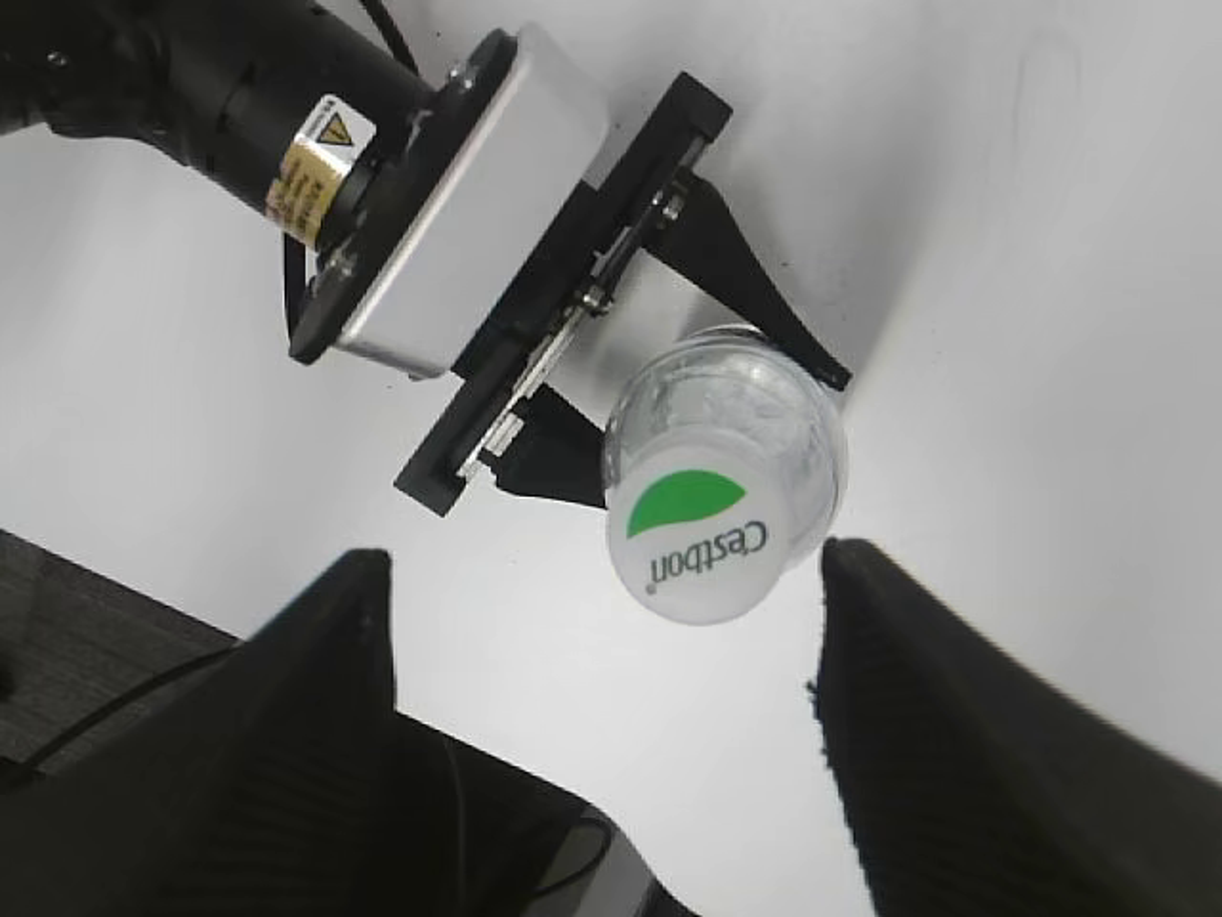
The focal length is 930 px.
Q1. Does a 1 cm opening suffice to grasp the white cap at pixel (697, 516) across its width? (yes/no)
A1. No

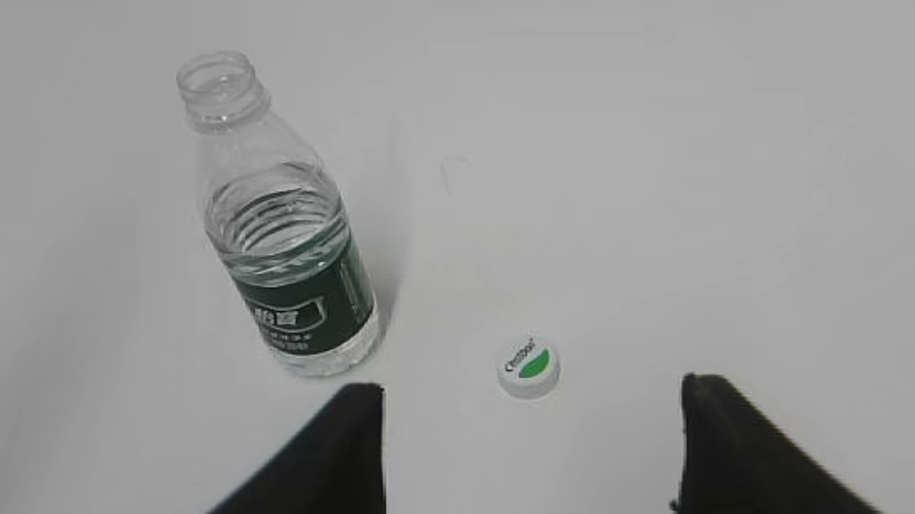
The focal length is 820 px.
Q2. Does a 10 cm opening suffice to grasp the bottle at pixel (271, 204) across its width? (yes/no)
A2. Yes

